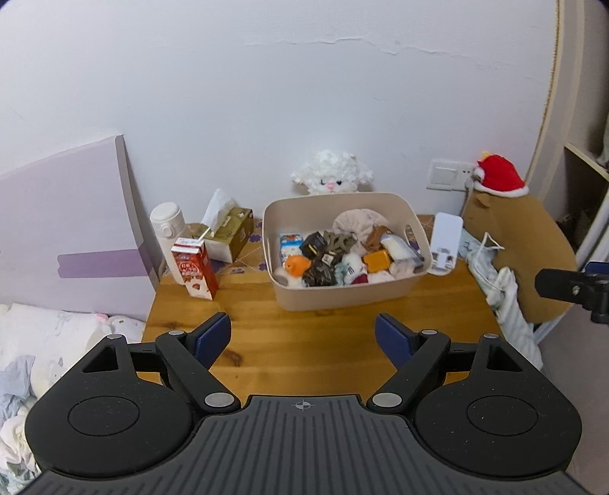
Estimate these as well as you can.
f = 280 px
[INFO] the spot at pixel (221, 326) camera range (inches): 5.0
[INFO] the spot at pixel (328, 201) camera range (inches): 22.4
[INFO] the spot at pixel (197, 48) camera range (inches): 17.3
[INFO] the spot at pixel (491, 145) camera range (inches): 24.5
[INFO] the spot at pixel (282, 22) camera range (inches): 16.7
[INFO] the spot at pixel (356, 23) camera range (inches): 17.0
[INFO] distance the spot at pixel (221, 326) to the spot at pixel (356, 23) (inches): 23.5
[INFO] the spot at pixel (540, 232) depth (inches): 20.2
